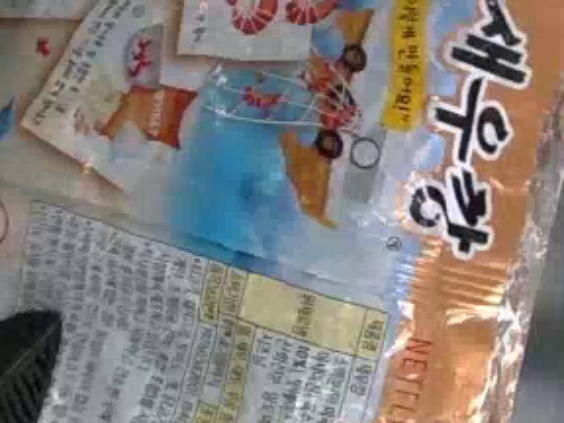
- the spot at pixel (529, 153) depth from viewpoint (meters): 0.135
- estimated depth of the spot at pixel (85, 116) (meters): 0.160
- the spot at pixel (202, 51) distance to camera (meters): 0.153
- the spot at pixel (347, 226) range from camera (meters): 0.139
